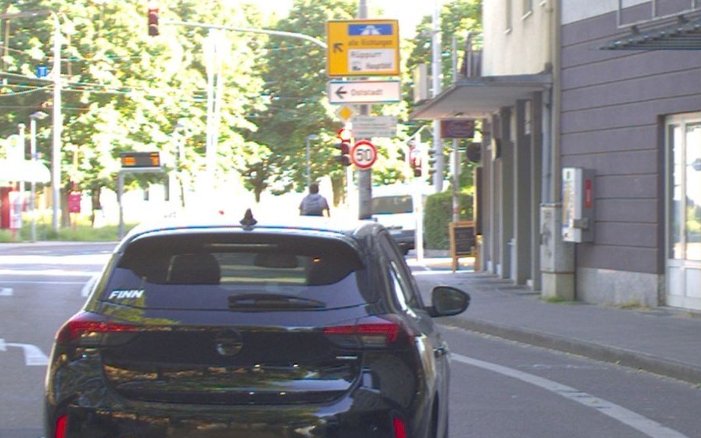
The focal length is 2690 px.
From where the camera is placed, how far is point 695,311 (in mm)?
33663

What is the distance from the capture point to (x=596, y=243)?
38.2 meters

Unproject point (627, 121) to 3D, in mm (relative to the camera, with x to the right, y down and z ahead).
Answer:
(3803, -1327, 36942)

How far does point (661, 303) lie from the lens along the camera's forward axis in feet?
115

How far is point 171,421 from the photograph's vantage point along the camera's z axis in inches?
432

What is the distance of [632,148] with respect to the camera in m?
36.7

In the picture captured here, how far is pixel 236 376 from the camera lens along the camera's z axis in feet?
35.9

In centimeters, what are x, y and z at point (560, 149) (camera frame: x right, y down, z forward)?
(335, -110, 4283)

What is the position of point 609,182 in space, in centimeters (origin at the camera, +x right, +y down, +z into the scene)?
(356, -51, 3706)

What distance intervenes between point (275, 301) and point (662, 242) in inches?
964

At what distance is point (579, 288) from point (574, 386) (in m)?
14.9

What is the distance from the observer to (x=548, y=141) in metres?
46.2

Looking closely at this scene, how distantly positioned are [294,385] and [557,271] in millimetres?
35575

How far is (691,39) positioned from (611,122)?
835 centimetres

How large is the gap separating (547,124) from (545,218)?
63.1 inches

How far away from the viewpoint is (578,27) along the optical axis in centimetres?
3962

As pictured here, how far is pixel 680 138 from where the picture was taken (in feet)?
113
